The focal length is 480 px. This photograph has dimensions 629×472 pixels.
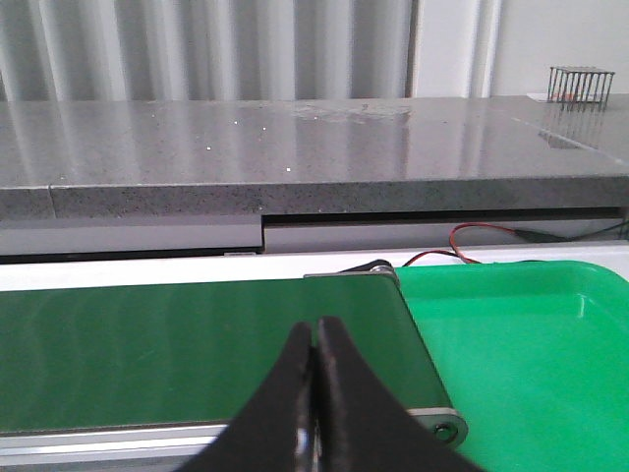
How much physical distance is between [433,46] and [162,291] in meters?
0.807

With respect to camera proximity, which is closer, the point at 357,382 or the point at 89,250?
the point at 357,382

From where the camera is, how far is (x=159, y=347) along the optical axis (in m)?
0.319

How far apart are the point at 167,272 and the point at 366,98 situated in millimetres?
626

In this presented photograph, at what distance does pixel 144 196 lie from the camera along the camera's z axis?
0.544 m

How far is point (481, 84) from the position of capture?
3.308ft

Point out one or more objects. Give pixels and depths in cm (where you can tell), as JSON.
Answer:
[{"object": "wire cage", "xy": [580, 83]}, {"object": "belt", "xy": [198, 344], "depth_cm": 32.2}, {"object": "green tray", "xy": [521, 344], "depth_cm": 42.0}]

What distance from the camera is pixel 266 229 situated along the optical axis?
0.585 m

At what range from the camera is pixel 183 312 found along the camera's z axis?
356mm

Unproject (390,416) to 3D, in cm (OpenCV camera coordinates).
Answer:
(1.2, 2.9, 7.3)

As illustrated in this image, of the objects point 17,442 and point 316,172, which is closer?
point 17,442

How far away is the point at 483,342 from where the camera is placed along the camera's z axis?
425 mm

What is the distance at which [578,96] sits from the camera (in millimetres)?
990

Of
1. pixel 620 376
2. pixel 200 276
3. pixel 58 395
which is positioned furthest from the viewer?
pixel 200 276

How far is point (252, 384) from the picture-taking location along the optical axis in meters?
0.286

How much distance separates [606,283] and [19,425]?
484 millimetres

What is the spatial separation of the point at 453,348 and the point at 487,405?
0.067m

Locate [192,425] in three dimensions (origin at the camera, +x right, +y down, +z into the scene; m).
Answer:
(-0.063, 0.107, 0.260)
